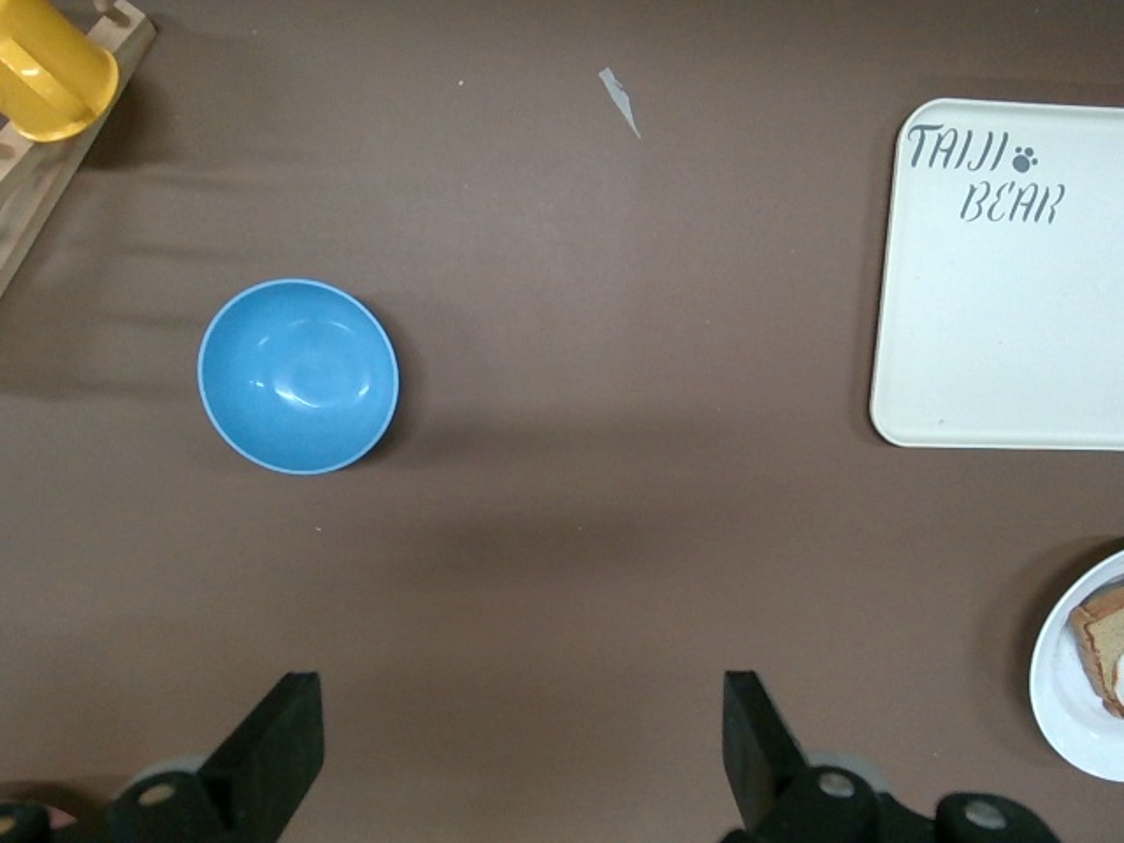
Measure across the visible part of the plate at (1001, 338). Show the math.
Actual size ≈ 26.8 cm
Opposite edges: (997, 102), (997, 446)
Apparent size = 446 - 102 = 344 px
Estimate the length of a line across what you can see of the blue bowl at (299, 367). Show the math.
Actual size ≈ 13.4 cm
Opposite edges: (298, 280), (298, 473)
Apparent size = 473 - 280 = 193 px
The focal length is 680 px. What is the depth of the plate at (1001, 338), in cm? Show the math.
Depth = focal length * actual size / apparent size = 680 * 26.8 / 344 = 53.0 cm
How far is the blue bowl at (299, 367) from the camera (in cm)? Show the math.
Depth = focal length * actual size / apparent size = 680 * 13.4 / 193 = 47.2 cm
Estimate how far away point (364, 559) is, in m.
0.543
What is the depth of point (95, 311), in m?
0.498
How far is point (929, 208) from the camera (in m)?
0.522
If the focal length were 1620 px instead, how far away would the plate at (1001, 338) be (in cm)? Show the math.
Depth = focal length * actual size / apparent size = 1620 * 26.8 / 344 = 126.2 cm
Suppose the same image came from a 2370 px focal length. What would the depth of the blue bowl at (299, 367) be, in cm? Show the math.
Depth = focal length * actual size / apparent size = 2370 * 13.4 / 193 = 164.5 cm
